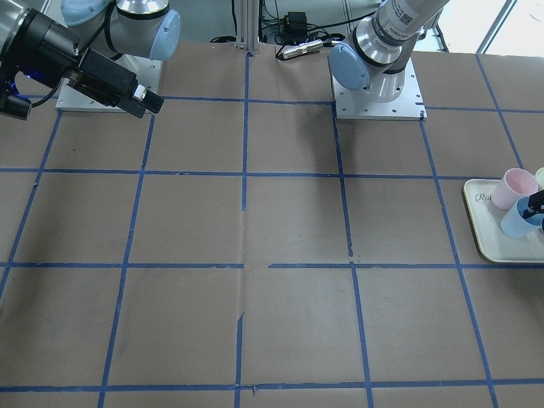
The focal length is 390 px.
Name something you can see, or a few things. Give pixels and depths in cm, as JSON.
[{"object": "pink plastic cup", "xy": [516, 183], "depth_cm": 93.4}, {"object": "cream plastic tray", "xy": [484, 220], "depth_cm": 93.6}, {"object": "aluminium frame post", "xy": [247, 11], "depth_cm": 108.8}, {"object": "silver metal cylinder connector", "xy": [313, 46], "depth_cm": 119.6}, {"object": "black power adapter", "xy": [297, 21], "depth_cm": 227.5}]
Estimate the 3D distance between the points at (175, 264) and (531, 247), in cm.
80.3
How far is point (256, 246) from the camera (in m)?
0.875
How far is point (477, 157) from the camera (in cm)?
103.5
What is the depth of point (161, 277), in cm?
83.0
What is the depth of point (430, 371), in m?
0.764
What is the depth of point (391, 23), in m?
0.778
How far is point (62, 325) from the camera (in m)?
0.773
